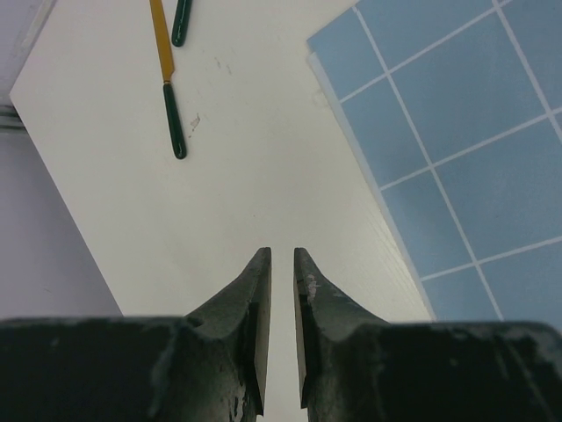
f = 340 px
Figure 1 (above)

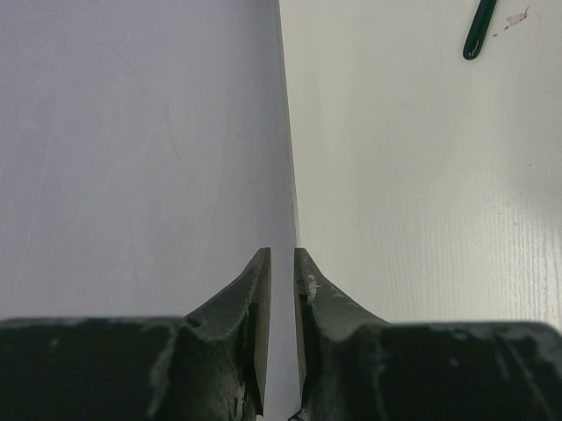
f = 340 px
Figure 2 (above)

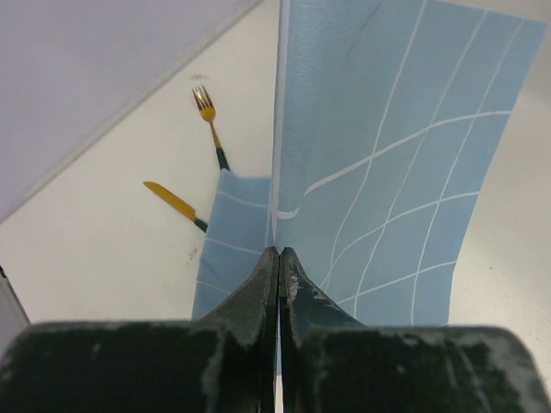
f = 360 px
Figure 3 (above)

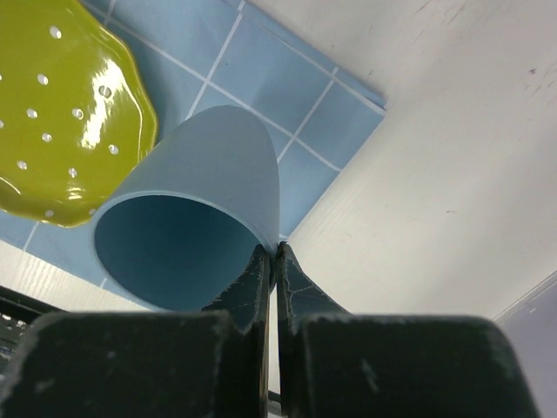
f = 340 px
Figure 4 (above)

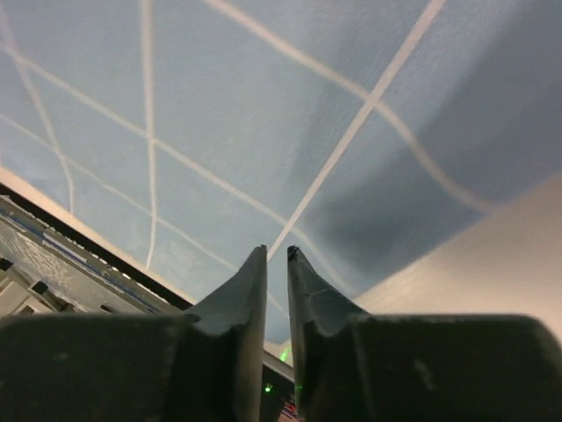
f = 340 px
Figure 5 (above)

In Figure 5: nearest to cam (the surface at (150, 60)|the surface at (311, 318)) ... The surface at (311, 318)
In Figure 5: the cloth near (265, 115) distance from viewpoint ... 5 inches
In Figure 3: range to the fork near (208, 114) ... 23 inches
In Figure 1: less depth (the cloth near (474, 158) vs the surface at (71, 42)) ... The cloth near (474, 158)
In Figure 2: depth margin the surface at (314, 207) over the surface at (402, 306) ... 3 inches
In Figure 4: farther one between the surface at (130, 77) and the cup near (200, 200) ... The surface at (130, 77)
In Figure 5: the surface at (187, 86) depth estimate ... 5 inches
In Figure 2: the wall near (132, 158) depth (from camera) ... 15 inches
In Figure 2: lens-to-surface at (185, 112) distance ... 17 inches
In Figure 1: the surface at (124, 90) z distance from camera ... 16 inches
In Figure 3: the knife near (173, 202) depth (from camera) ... 22 inches
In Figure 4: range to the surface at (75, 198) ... 12 inches
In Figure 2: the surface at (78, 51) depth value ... 13 inches
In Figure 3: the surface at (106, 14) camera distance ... 19 inches
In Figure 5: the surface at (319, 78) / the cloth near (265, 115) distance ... 1 inch
